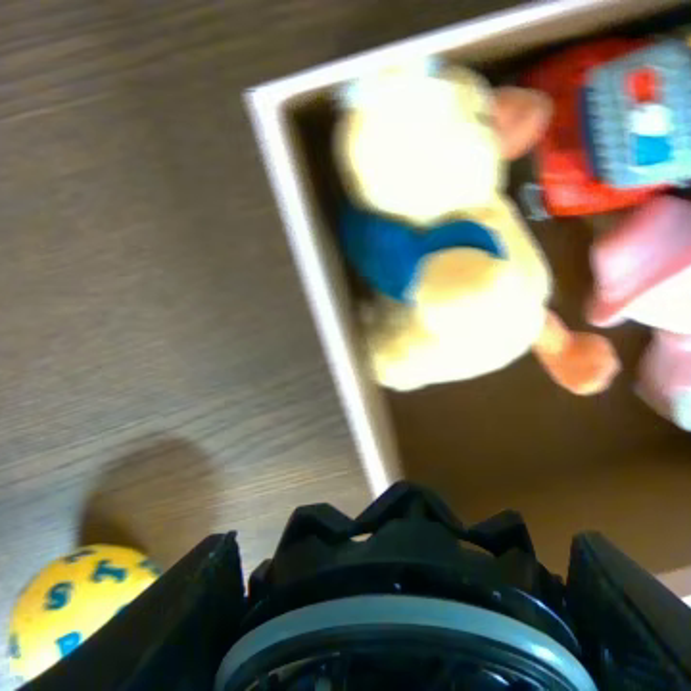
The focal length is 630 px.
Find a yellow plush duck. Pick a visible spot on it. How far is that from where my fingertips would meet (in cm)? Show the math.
Where the fingertips would meet: at (405, 567), depth ≈ 9.5 cm
Yellow plush duck: at (440, 248), depth ≈ 18.3 cm
Ahead = object depth - fingertip depth = 18.3 - 9.5 = 8.8 cm
Right of the fingertips ≈ 0.9 cm
Down from the fingertips ≈ -6.2 cm
Total distance = √(ahead² + right² + down²) = √(8.8² + 0.9² + (-6.2)²) = 10.8 cm
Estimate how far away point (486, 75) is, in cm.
23.0
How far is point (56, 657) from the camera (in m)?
0.246
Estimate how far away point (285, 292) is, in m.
0.275
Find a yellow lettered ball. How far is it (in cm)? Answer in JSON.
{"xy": [91, 582], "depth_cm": 25.9}
